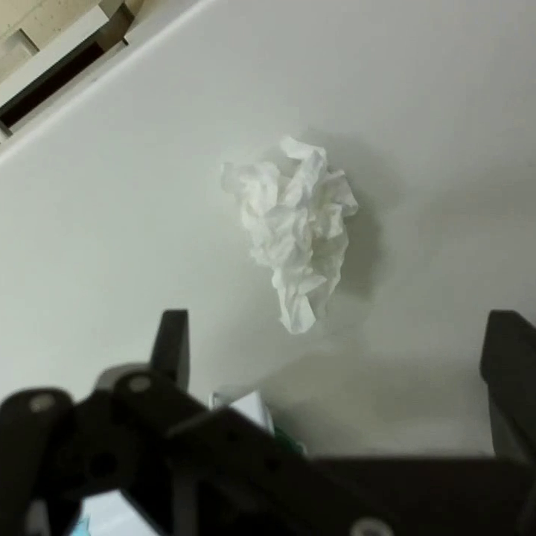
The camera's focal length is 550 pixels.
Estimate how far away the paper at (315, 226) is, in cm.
24.9
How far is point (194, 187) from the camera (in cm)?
24.6
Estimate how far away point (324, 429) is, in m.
0.34
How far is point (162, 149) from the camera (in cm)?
23.5
